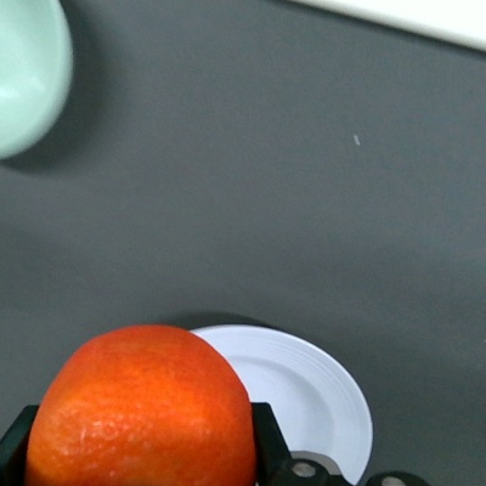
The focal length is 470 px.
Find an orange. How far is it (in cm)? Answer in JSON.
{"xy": [141, 452], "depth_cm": 11.4}
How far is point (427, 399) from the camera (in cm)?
40.5
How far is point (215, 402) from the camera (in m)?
0.12
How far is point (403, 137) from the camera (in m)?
0.33
